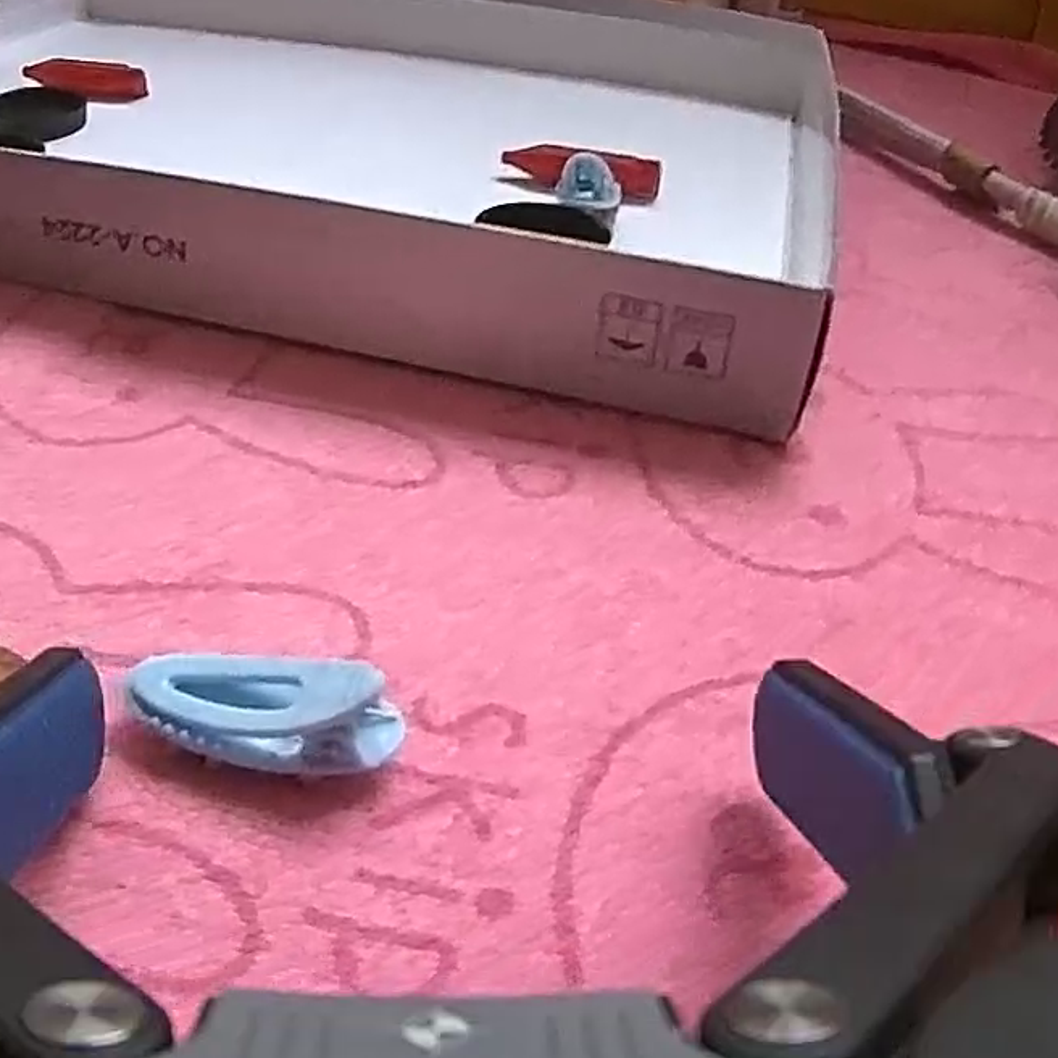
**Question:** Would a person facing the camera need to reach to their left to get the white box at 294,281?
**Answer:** no

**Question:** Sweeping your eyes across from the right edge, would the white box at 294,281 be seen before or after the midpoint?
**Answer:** after

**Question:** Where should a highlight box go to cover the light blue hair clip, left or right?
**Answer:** left

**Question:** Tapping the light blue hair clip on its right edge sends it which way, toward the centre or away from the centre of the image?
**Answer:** away from the centre

